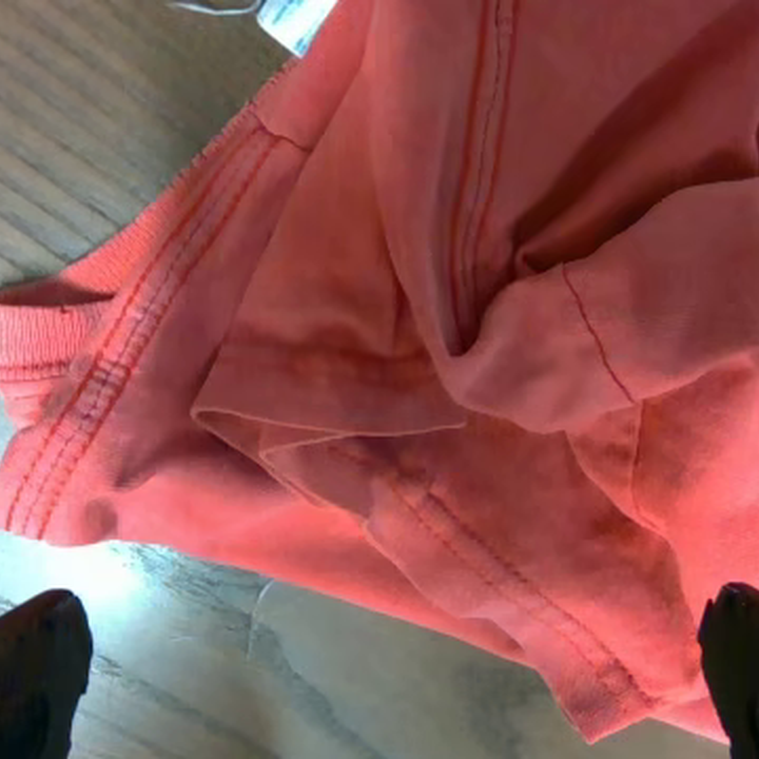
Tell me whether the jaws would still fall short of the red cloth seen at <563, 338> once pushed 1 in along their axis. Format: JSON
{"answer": true}
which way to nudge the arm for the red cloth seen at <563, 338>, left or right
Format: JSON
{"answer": "right"}
